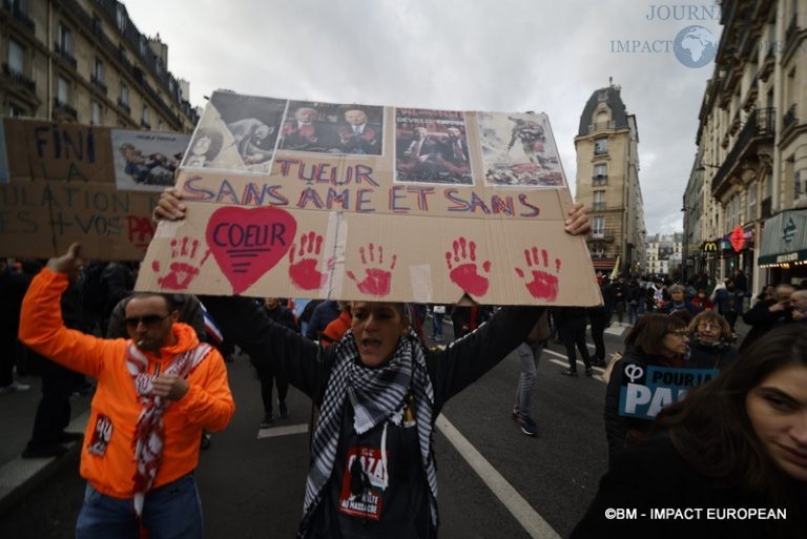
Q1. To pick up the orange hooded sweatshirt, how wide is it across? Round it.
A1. ~57 centimetres

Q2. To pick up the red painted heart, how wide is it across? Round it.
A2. ~21 centimetres

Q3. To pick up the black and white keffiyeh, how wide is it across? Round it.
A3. ~34 centimetres

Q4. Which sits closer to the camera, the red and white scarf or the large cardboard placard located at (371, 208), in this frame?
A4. The large cardboard placard

